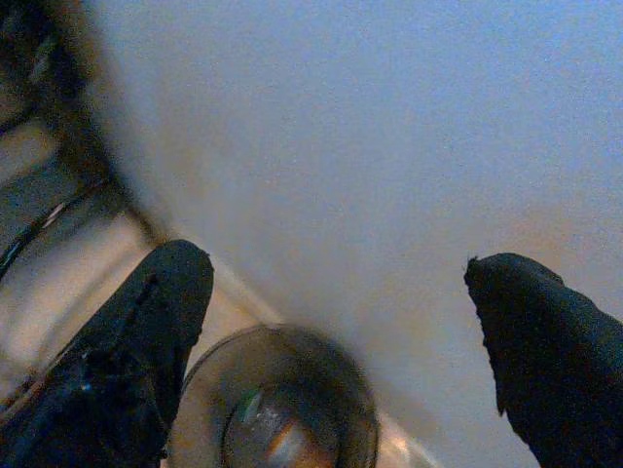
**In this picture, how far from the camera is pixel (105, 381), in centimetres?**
About 5.9 cm

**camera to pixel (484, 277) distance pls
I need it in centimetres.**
About 9.5 cm

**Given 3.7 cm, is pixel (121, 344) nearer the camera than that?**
Nope

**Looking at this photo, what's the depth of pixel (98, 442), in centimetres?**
About 5.8 cm

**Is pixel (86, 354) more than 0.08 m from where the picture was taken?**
Nope

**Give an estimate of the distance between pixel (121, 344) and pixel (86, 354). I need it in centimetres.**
About 0.5 cm

